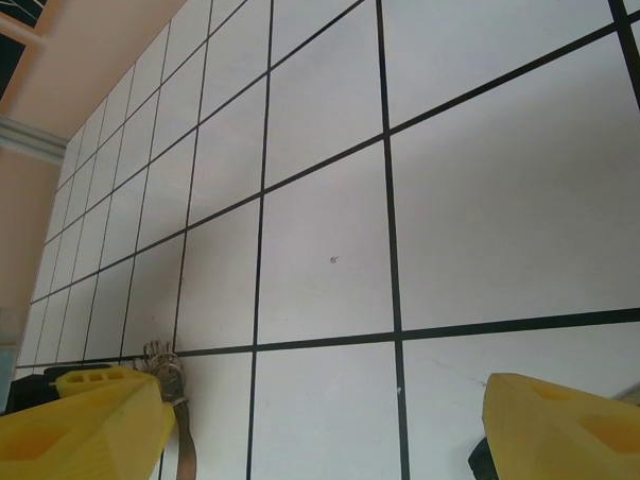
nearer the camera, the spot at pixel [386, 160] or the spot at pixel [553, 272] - the spot at pixel [553, 272]
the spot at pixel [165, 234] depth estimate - 37 centimeters
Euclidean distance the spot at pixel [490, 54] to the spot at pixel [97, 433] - 19 centimeters
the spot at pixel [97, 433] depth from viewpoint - 7 centimeters
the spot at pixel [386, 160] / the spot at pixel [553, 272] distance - 9 centimeters
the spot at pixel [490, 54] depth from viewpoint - 18 centimeters
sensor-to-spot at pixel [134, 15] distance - 53 centimeters
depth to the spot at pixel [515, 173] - 16 centimeters
